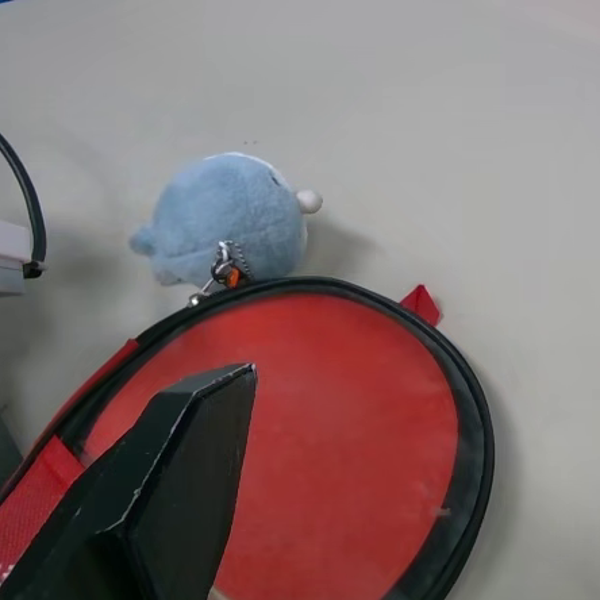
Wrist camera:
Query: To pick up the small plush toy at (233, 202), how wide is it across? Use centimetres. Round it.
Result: Roughly 7 cm
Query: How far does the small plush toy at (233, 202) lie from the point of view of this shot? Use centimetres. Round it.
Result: Roughly 26 cm
